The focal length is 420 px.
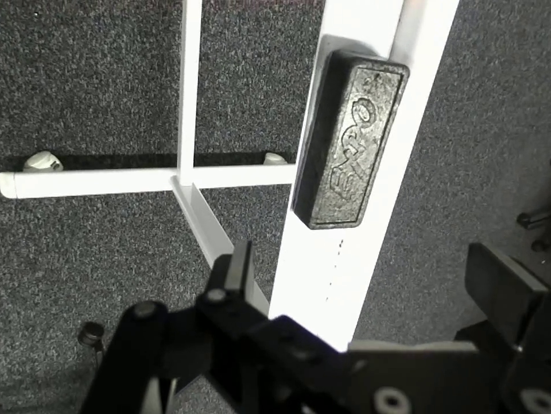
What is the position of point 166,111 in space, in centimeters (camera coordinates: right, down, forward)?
(-24.7, -21.8, 95.6)

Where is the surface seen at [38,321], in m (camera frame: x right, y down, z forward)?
(-0.622, 0.300, 1.113)

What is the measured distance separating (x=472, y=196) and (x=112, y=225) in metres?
1.360

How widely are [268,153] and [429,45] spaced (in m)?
0.841

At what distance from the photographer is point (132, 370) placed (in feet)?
0.288

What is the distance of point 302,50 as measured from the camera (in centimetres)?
101.7

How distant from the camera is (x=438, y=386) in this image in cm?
8.7

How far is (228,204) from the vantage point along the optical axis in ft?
3.768

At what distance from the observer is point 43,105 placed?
860 millimetres

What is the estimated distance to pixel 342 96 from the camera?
0.885 feet

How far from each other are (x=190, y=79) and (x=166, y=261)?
56.8 centimetres

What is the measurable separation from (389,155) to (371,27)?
96 mm

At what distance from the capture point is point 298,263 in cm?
34.9

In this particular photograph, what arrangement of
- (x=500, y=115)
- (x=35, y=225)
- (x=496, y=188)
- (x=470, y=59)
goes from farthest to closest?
(x=496, y=188) > (x=500, y=115) > (x=470, y=59) > (x=35, y=225)

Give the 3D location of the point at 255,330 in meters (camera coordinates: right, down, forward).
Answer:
(-0.004, 0.028, 0.094)

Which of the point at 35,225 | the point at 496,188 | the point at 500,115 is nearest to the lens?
the point at 35,225

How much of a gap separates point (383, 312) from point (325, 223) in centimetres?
167.5

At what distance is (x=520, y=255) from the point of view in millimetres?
2066

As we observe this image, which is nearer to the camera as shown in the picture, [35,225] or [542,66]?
[35,225]

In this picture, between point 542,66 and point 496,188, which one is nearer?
point 542,66

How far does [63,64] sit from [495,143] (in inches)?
56.76

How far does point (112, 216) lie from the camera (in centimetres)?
104.4

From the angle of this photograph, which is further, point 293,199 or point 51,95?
point 51,95
